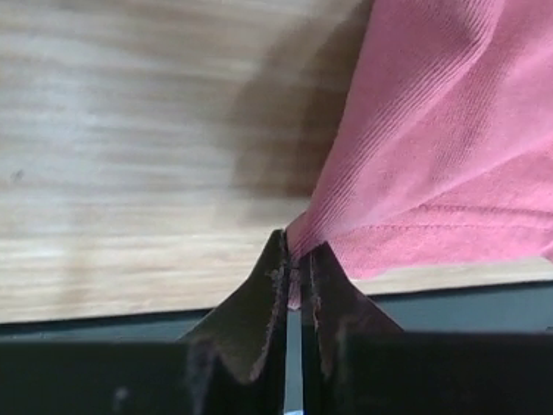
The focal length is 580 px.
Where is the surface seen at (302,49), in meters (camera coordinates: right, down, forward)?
(0.005, -0.033, 0.119)

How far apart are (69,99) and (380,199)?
7.8 centimetres

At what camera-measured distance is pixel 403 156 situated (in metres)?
0.145

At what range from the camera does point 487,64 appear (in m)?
0.134

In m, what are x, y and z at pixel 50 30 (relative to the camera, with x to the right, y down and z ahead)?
(-0.039, -0.031, 0.101)

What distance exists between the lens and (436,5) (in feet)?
0.362

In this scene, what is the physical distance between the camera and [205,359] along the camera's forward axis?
0.127ft

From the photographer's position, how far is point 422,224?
0.181 m

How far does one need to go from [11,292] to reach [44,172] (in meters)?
0.050

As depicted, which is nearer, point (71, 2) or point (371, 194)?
point (71, 2)

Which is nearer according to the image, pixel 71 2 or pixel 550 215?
pixel 71 2

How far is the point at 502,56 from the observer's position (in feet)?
0.436

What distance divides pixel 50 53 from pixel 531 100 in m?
0.117

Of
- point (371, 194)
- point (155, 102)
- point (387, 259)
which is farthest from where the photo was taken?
point (387, 259)

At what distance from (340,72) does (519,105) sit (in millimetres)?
53

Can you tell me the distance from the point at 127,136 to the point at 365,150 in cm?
5.2

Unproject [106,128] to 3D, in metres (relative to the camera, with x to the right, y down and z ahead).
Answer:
(-0.036, -0.017, 0.123)

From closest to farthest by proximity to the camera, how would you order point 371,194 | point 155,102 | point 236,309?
point 236,309 → point 155,102 → point 371,194

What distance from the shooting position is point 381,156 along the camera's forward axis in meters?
0.138

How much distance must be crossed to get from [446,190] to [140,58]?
0.329ft

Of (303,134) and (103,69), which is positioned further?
(303,134)

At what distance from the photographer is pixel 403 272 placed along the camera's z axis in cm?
21.9

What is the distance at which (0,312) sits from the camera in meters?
0.169
